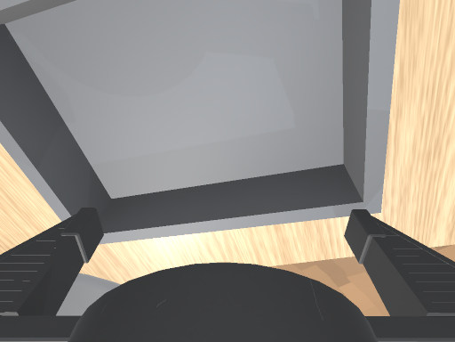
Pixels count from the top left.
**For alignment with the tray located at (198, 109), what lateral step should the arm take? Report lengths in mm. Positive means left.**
+12

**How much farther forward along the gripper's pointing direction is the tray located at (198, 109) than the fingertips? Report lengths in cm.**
3.4

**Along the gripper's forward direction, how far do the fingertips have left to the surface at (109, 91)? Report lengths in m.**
0.037

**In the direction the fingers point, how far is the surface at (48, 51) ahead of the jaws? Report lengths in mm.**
38

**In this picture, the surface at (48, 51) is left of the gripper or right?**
left

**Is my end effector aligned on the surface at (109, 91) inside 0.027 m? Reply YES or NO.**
NO

